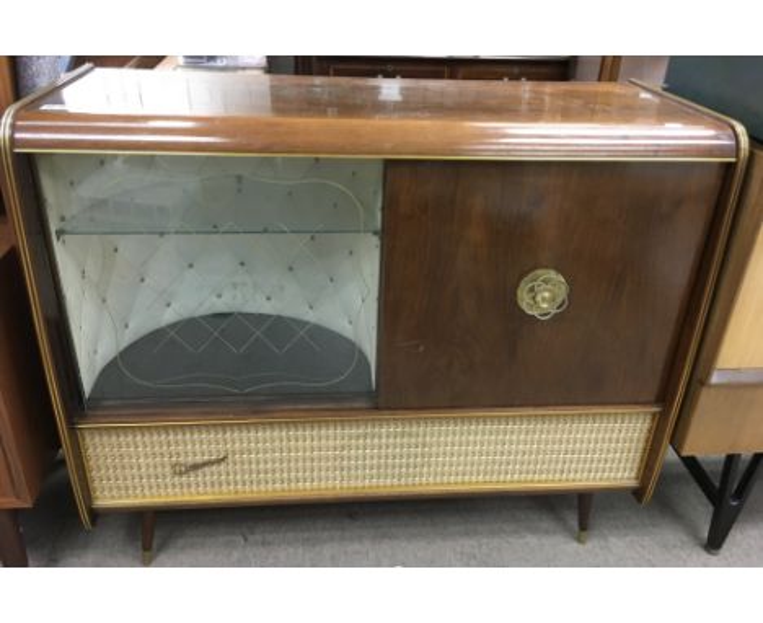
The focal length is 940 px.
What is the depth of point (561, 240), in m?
1.561
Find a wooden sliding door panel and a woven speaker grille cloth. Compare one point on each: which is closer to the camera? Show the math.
Wooden sliding door panel: pixel (519, 237), depth ≈ 155.2 cm
Woven speaker grille cloth: pixel (364, 457), depth ≈ 173.9 cm
Compare the depths: 155.2 < 173.9
Answer: wooden sliding door panel
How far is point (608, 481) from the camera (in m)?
1.821
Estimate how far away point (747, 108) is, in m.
1.649
